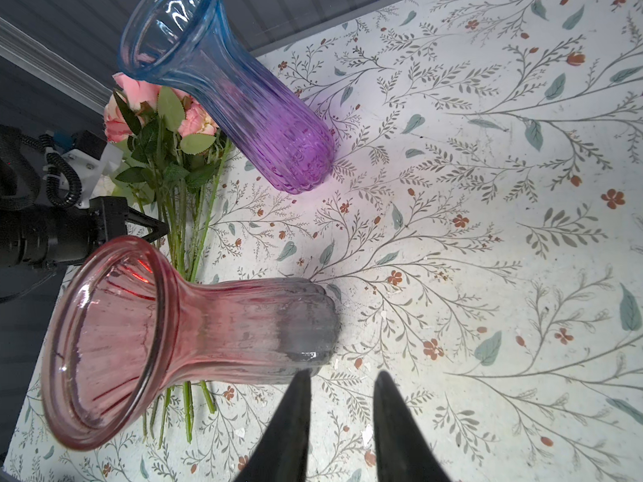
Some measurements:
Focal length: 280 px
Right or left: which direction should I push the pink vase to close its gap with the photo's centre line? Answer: right
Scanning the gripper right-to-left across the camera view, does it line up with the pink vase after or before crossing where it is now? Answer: after
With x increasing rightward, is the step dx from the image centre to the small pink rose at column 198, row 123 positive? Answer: no
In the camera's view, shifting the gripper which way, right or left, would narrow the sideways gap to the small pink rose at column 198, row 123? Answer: left
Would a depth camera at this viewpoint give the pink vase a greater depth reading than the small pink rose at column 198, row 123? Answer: no
